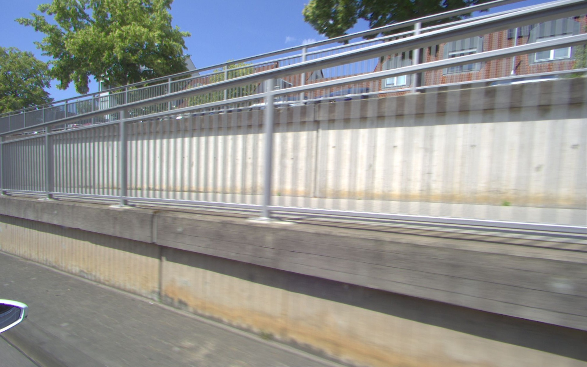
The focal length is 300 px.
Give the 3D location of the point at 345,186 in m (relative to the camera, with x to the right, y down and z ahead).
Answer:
(1.06, -0.05, 6.11)

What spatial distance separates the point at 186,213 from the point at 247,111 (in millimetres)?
1395

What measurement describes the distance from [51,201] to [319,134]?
16.2 ft

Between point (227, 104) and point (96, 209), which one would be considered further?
point (96, 209)

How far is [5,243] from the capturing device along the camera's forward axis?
6.38 metres

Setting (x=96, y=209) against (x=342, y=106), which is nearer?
(x=342, y=106)

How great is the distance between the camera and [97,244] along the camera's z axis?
14.0 feet

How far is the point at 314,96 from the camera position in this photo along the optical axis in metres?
2.47

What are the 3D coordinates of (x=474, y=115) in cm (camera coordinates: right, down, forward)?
(293, -115, 487)

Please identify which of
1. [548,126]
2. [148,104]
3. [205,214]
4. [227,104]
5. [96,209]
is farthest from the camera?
[548,126]

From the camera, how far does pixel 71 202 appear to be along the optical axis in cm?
463

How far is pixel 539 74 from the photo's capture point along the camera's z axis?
1.66 m

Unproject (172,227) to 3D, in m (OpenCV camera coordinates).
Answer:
(-1.30, 0.40, 3.20)

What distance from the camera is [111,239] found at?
408 cm

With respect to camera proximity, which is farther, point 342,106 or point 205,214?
point 205,214

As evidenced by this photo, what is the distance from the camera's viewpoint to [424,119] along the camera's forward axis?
17.4 feet

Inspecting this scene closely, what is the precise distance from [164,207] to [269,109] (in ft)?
7.26

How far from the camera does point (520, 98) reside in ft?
14.7

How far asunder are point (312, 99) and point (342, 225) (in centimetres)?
107

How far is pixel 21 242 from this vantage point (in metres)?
5.89

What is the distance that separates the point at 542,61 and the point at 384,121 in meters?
3.97

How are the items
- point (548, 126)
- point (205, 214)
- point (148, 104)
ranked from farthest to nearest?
point (548, 126) > point (148, 104) > point (205, 214)

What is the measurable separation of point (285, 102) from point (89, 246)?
3.76 metres
